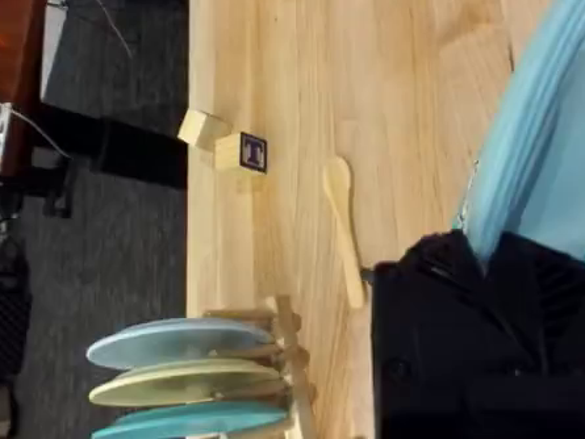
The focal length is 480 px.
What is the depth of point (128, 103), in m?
2.25
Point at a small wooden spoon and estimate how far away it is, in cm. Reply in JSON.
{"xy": [342, 229], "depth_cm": 34.1}
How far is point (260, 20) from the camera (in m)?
0.43
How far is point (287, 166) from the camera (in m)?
0.39
